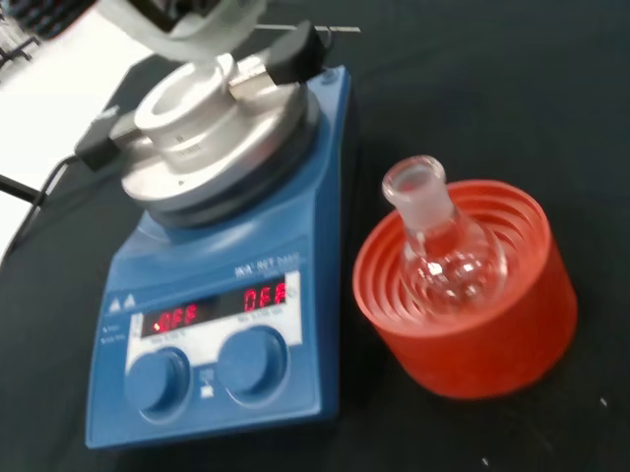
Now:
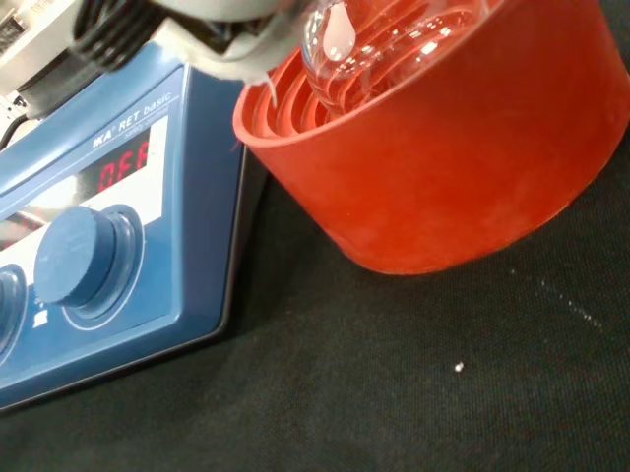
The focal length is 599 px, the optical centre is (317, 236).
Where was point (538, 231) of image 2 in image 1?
[527, 389]
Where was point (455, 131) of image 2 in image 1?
[493, 346]
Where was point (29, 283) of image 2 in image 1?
[193, 364]
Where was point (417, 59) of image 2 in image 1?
[469, 286]
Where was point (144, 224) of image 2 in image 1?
[288, 345]
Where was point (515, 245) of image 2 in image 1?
[514, 394]
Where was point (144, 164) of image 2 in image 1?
[282, 301]
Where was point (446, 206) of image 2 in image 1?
[482, 375]
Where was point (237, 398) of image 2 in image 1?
[348, 460]
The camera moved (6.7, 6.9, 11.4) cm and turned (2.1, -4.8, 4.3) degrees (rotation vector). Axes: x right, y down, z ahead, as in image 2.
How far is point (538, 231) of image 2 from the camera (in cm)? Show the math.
Same point in image 1: (527, 389)
Lens distortion: small
With the camera's turn undone = (527, 389) rotated by (-2.1, 4.8, -4.3) degrees = (600, 399)
Parallax in y = 399 - 231 = 168 px
Pixels from centre = 399 - 236 = 163 px
Depth = (focal length × move down - pixels from centre × move ahead) / parallax = (599 × 6.9 - 163 × 11.4) / 168 = (4133.1 - 1858.2) / 168 = 2274.9 / 168 = 13.5 cm
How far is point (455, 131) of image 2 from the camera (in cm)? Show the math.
Same point in image 1: (493, 346)
Lens distortion: small
With the camera's turn undone = (493, 346) rotated by (-2.1, 4.8, -4.3) degrees = (559, 356)
Parallax in y = 356 - 131 = 225 px
Pixels from centre = 356 - 236 = 120 px
Depth = (focal length × move down - pixels from centre × move ahead) / parallax = (599 × 6.9 - 120 × 11.4) / 225 = (4133.1 - 1368) / 225 = 2765.1 / 225 = 12.3 cm
